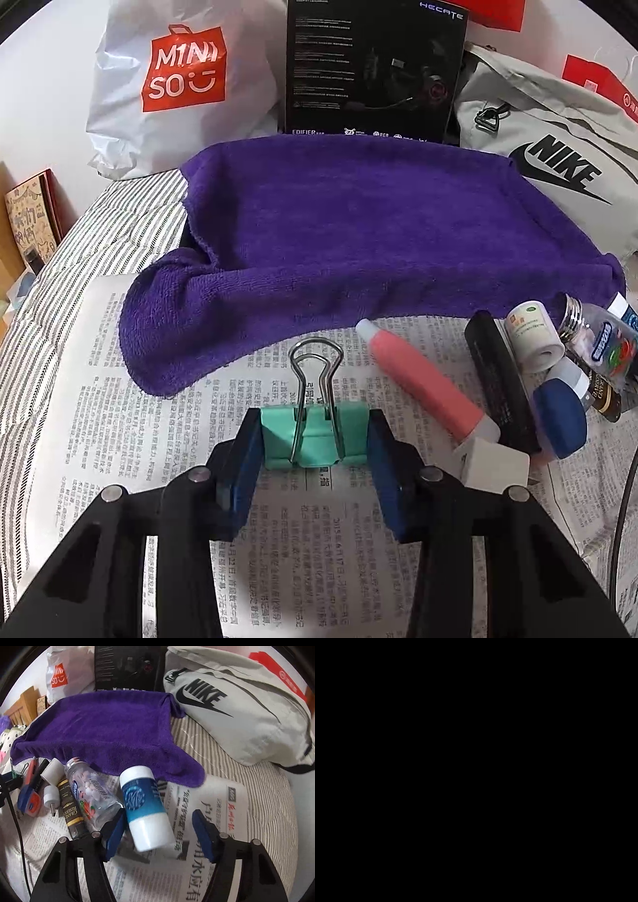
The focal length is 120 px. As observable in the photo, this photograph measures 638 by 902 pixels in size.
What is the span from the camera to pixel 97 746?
11.8 centimetres

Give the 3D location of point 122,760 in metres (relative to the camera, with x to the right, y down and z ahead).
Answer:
(-0.042, -0.021, 0.129)

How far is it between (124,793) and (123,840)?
4.8cm

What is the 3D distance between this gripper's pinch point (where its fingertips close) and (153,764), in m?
0.054

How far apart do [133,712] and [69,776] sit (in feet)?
0.600

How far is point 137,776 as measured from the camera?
10.5 centimetres

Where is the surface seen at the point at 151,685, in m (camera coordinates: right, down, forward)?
(-0.022, -0.261, 0.263)

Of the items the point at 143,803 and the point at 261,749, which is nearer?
the point at 143,803

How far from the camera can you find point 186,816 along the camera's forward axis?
4.94 inches

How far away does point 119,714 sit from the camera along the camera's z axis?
0.211 metres

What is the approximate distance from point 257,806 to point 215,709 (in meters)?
0.179

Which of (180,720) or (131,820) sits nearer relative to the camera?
(131,820)

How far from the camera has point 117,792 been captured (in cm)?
13.1

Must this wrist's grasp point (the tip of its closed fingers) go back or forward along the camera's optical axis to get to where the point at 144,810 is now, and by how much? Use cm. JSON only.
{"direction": "back", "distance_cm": 3.8}

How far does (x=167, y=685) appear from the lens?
0.244m

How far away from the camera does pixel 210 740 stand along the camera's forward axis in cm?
21.1

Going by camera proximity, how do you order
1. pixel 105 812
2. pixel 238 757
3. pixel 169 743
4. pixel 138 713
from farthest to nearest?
pixel 138 713 → pixel 238 757 → pixel 169 743 → pixel 105 812

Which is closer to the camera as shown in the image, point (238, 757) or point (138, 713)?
point (238, 757)

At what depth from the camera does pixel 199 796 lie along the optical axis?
0.139m

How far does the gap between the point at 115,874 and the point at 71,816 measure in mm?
75

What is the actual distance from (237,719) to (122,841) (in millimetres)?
227

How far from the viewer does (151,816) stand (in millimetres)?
90

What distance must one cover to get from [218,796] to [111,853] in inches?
5.21

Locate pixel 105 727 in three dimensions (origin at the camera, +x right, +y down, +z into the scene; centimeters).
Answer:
(-9.7, -9.3, 18.5)

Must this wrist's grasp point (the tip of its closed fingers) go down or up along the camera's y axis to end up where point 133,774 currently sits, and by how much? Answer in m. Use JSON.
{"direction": "up", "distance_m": 0.041}

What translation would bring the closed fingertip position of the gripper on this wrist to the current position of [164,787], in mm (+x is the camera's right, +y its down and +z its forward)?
(4, -28, 13)

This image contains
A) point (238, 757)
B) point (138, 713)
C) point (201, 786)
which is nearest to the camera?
point (201, 786)
